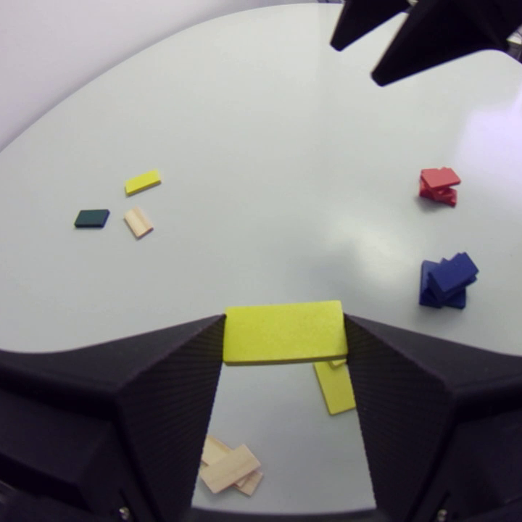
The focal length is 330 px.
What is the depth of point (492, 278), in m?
0.262
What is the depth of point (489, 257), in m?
0.276
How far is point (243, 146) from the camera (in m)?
0.380
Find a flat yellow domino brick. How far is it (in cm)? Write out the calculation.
Position in the image: (284, 333)
Opposite edges: (281, 304), (285, 363)
Size in pixels = sqrt((285 - 281)^2 + (363 - 304)^2) = 59 px
Real size ≈ 2.5 cm
Distance = focal length * real size / size in pixels = 330 * 2.5 / 59 = 14.0 cm
